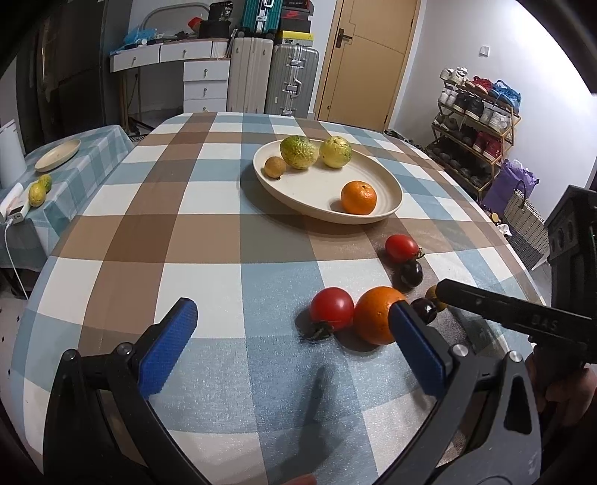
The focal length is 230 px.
Which has the larger depth value, the surface at (187, 346) or the surface at (256, 65)?
surface at (256, 65)

Is the surface at (326, 311) at less than 2.5 inches from the camera? (Y/N)
N.

What's the depth of the surface at (308, 75) in this frame? [inches] Just the number.
57.0

From this vantage point, how far off is the surface at (435, 184)? [inches] Just the number.
15.9

Which one is closer to the lens, the surface at (438, 256) or the surface at (203, 411), in this image?
surface at (203, 411)

